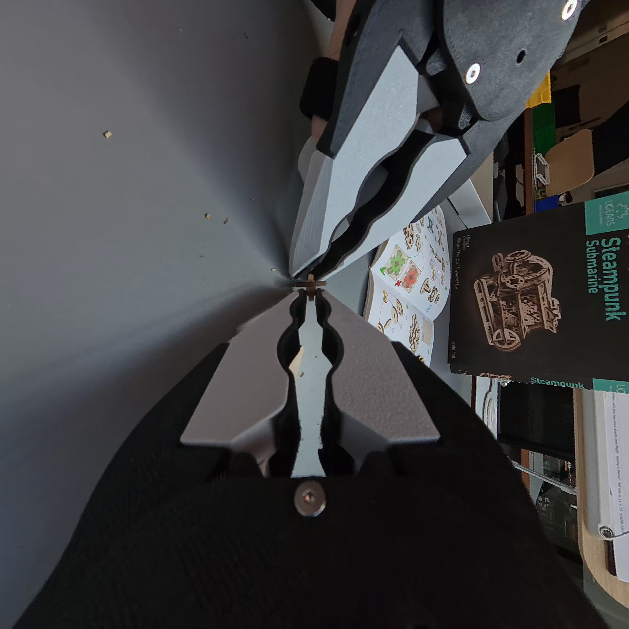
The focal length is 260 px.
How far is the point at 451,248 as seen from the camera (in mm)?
374

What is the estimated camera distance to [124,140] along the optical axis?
0.10 metres

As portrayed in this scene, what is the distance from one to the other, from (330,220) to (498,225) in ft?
1.05

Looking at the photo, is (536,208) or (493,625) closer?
(493,625)

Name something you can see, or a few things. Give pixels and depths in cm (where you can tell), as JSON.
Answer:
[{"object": "black kit box", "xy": [545, 288], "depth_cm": 29.2}, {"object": "disc", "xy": [310, 282]}]

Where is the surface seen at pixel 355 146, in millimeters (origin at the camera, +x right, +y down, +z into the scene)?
(17, -69, 108)

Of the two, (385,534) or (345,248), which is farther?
(345,248)

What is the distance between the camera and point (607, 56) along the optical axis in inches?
151.95

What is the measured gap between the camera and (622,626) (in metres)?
2.45

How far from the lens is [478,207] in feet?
1.23

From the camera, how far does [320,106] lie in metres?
0.12

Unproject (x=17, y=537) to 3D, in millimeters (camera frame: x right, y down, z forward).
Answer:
(-87, 65, 77)

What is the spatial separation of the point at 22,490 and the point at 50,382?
0.103 ft

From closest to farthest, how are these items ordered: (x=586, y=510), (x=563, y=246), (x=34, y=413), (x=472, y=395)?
(x=34, y=413)
(x=563, y=246)
(x=586, y=510)
(x=472, y=395)

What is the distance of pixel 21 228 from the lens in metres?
0.08

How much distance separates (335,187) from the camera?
0.384 ft

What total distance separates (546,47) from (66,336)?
0.690ft

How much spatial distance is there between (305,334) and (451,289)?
0.929ft
